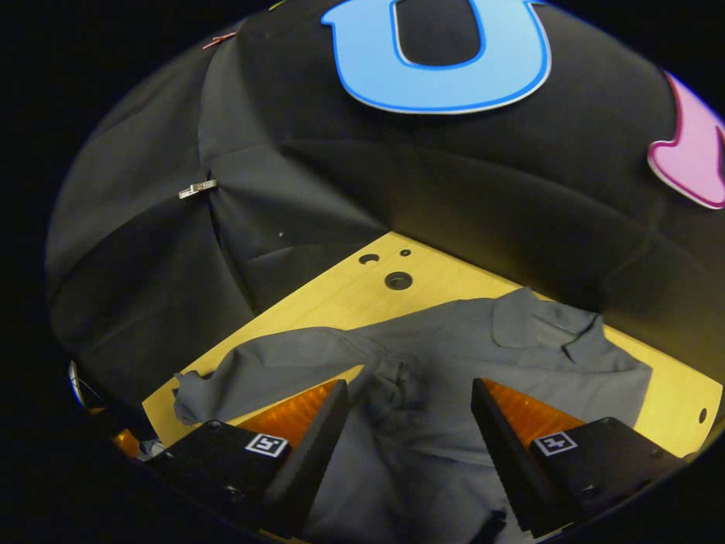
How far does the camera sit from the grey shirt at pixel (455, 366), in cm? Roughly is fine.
30 centimetres

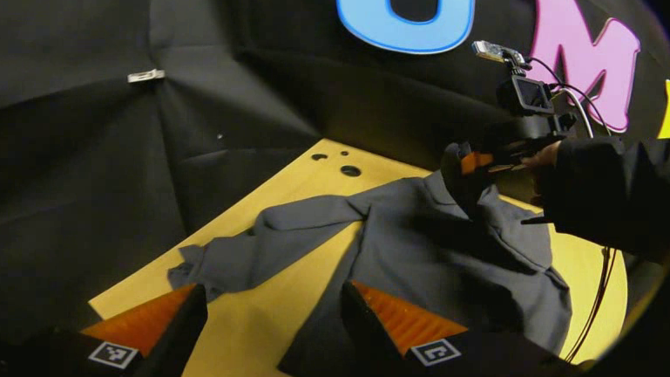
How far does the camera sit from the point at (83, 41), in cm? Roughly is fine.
35 centimetres

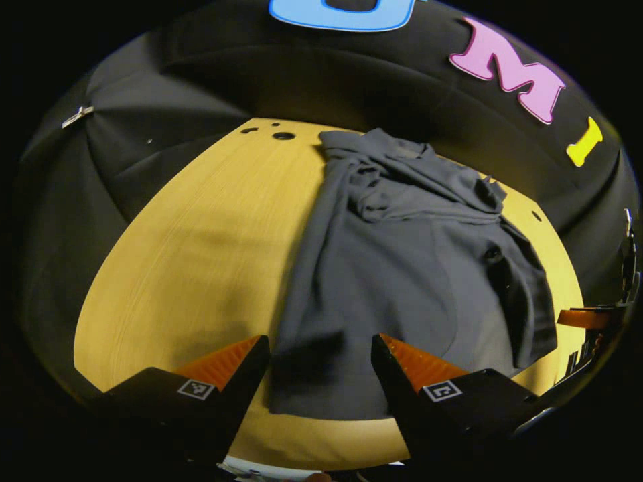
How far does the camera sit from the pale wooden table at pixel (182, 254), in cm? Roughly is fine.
21 centimetres

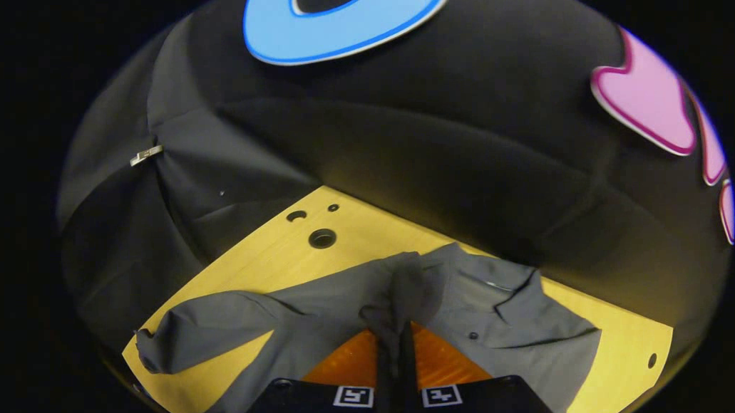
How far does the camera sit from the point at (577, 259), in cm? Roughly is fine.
22 centimetres

